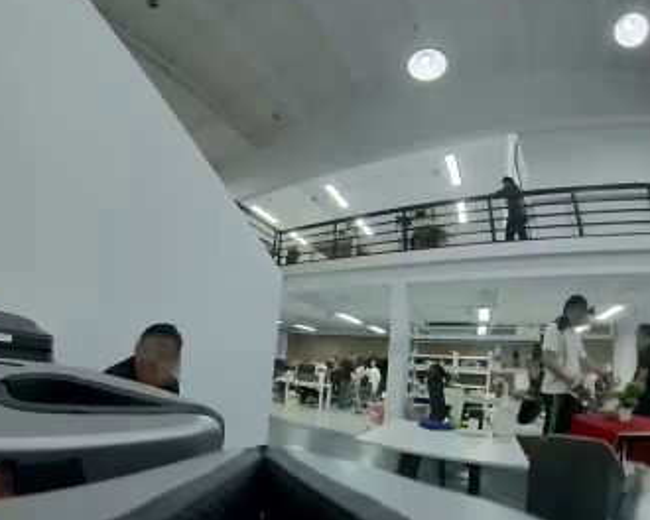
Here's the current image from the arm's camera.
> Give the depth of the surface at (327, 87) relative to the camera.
5.244 m
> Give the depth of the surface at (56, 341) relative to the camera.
1.111 m
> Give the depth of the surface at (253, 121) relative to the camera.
5.867 m
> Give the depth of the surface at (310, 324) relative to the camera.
7.527 m
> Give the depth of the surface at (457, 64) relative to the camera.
4.142 m
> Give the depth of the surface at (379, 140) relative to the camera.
5.421 m
